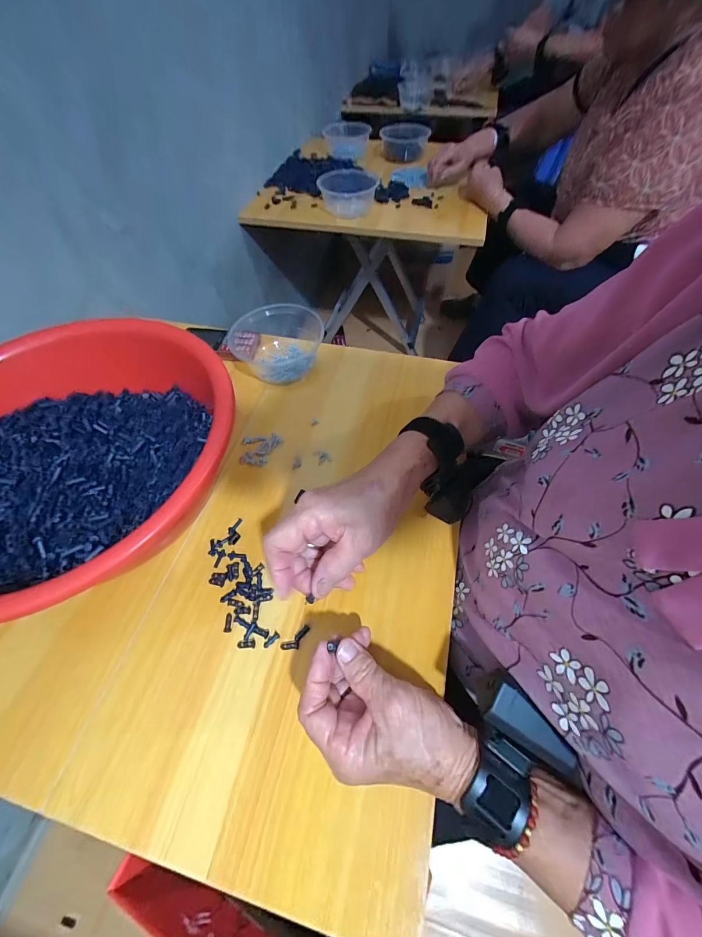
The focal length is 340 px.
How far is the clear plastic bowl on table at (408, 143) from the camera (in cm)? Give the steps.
Endpoints: (379, 134), (430, 134)
True size ≈ 15.3 cm
Size in the image = 430 − 379 = 51 px
Depth = focal length × true size / size in the image = 340 × 15.3 / 51 = 102.0 cm
